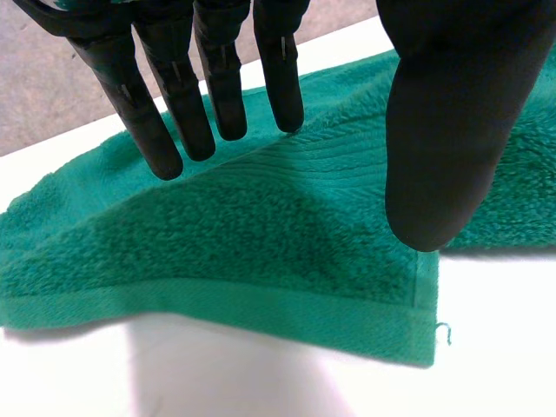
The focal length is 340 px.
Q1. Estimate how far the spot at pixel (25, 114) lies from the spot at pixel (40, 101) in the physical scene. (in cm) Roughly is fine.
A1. 3

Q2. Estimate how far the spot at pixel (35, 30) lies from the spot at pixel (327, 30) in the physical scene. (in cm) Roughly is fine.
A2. 53

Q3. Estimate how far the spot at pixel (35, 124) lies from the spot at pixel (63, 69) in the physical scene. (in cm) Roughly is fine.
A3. 10

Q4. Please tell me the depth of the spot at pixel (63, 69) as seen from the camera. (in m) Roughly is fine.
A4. 0.52

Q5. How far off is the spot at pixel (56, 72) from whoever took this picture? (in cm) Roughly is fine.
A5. 51

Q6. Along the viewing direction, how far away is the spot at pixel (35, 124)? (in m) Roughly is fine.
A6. 0.53

